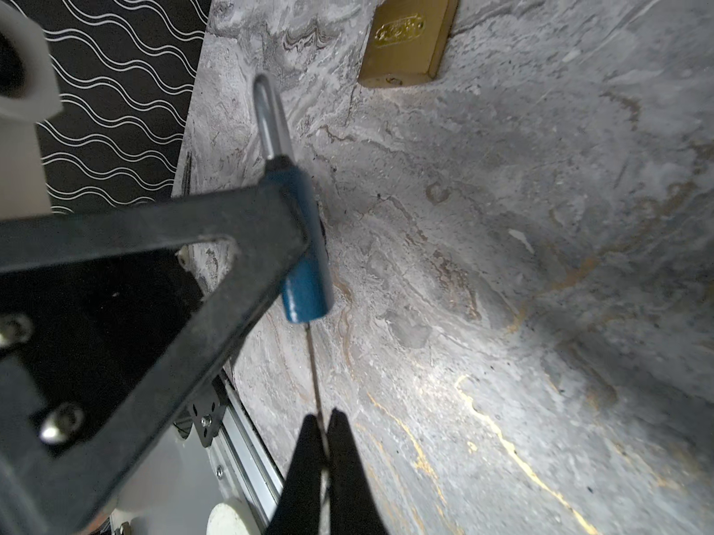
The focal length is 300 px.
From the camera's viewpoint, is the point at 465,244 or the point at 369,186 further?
the point at 369,186

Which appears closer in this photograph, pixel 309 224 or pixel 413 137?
pixel 309 224

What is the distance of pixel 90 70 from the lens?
39.8 centimetres

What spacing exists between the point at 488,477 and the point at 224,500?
0.260 m

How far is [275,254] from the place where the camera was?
63 mm

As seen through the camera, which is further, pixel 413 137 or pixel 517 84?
pixel 413 137

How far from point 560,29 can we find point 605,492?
185mm

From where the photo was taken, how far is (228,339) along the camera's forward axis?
0.064m

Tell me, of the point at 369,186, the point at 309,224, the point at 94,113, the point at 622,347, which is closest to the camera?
the point at 309,224

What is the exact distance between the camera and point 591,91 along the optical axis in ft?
0.455

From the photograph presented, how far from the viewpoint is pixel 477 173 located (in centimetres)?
16.6

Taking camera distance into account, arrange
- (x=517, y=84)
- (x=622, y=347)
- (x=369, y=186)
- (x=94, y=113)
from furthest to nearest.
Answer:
(x=94, y=113), (x=369, y=186), (x=517, y=84), (x=622, y=347)

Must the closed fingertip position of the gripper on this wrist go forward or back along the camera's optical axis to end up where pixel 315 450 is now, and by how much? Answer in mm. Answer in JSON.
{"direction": "back", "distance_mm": 19}

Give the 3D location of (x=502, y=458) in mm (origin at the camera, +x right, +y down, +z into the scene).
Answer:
(68, 85, 153)

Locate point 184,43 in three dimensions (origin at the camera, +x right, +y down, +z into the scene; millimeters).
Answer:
(-292, -354, 466)

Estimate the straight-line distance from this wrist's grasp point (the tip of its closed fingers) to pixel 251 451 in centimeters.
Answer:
24.1

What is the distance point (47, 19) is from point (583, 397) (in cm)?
66.0

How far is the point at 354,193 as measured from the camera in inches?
8.67

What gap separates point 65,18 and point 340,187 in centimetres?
48.7

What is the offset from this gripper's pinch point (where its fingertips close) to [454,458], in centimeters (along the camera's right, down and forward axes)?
(6.2, 4.6, 7.2)

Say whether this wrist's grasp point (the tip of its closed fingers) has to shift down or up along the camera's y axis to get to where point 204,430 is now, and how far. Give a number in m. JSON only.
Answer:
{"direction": "down", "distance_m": 0.128}

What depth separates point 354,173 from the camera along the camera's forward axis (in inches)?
8.71

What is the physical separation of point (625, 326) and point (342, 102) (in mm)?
211

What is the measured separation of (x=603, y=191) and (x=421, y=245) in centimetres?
8.2

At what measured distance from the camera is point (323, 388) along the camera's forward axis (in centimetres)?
22.9

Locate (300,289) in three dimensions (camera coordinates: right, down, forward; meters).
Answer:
(-0.014, 0.005, 0.069)

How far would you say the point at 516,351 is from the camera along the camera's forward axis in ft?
0.497
